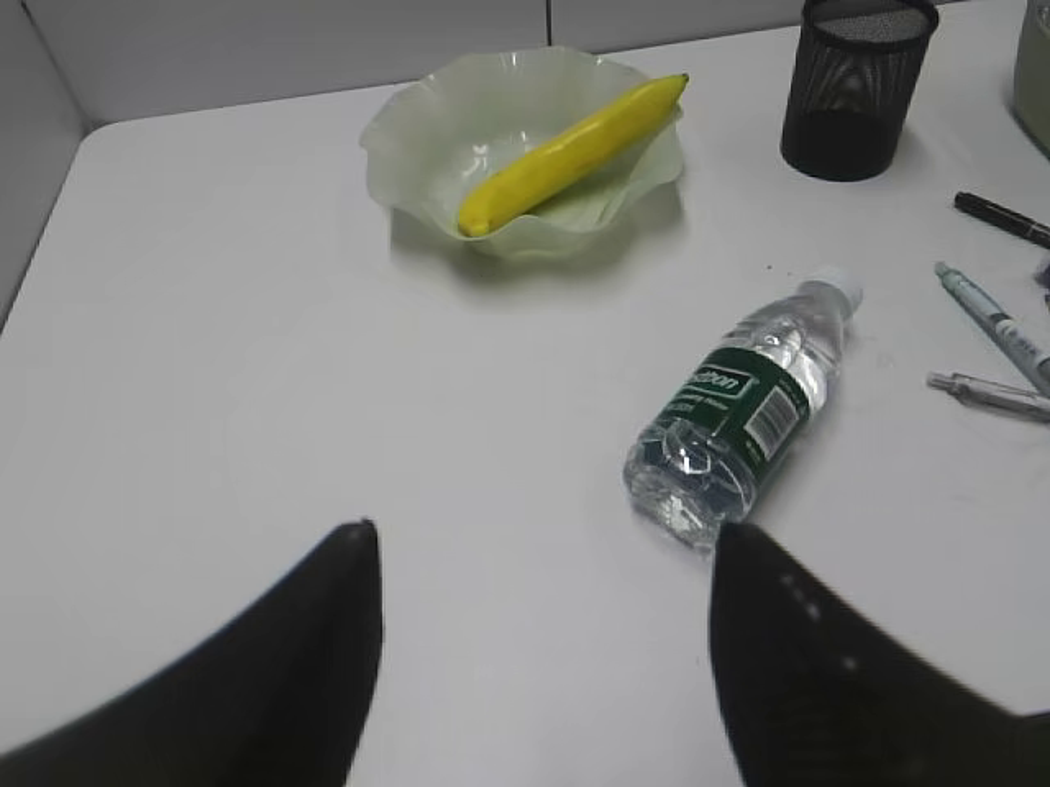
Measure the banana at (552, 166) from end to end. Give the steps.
True span ≈ 18.0 cm
Opposite edges: (460, 224), (687, 83)
Span in the image = √((687 - 460)² + (224 - 83)²) = 267 px
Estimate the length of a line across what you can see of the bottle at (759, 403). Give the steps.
True span ≈ 5.0 cm
Opposite edges: (703, 363), (799, 431)
Span in the image = √((799 - 703)² + (431 - 363)²) = 118 px
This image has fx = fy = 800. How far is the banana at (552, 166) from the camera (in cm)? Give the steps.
Depth = focal length × true span / span in the image = 800 × 18.0 / 267 = 53.9 cm
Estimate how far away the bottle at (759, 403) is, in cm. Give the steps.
Depth = focal length × true span / span in the image = 800 × 5.0 / 118 = 33.9 cm
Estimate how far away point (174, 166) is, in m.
0.640
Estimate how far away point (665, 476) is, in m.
0.336
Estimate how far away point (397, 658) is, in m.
0.355
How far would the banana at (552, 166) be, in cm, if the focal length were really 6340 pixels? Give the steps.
Depth = focal length × true span / span in the image = 6340 × 18.0 / 267 = 427.4 cm
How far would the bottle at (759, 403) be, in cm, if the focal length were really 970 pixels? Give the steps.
Depth = focal length × true span / span in the image = 970 × 5.0 / 118 = 41.1 cm
